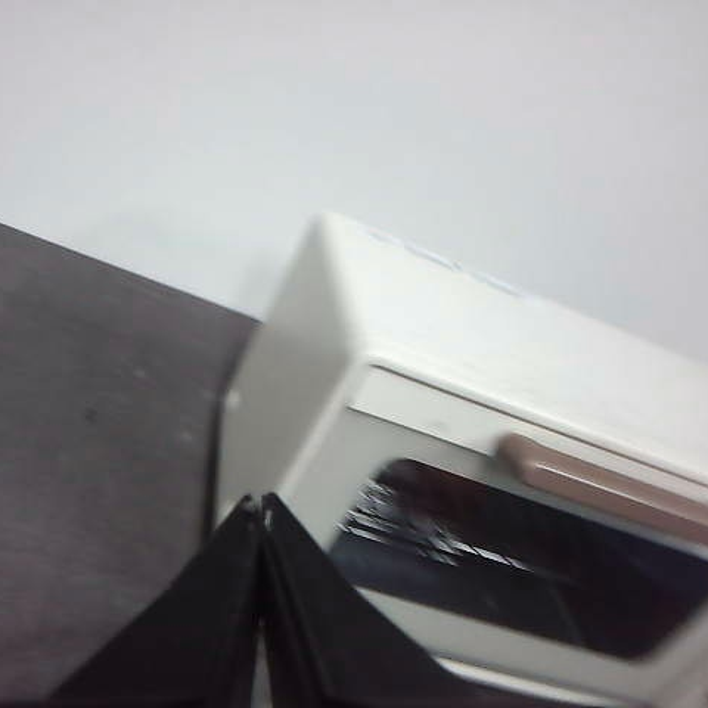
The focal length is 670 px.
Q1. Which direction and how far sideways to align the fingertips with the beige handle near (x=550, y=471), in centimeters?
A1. 12.3 centimeters right

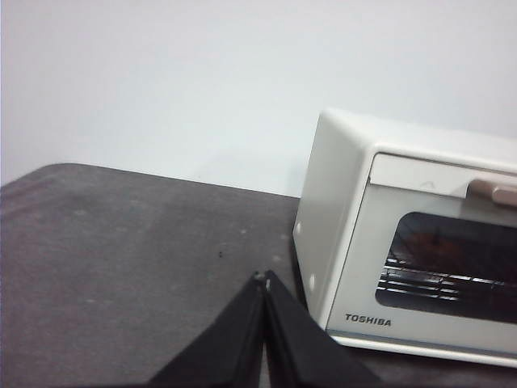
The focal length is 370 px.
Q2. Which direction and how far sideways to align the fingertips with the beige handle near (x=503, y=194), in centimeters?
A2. 16.2 centimeters right

